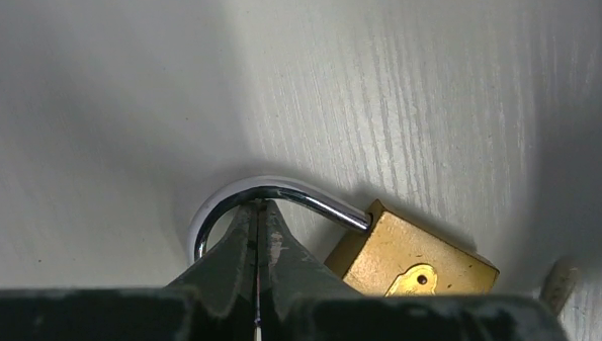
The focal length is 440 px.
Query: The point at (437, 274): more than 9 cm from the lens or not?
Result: Yes.
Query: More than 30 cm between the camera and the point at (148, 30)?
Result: No.
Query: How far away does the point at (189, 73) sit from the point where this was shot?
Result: 13.1 cm.
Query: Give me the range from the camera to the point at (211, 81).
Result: 13.3 cm.
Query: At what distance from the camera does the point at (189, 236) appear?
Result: 15.0 cm.
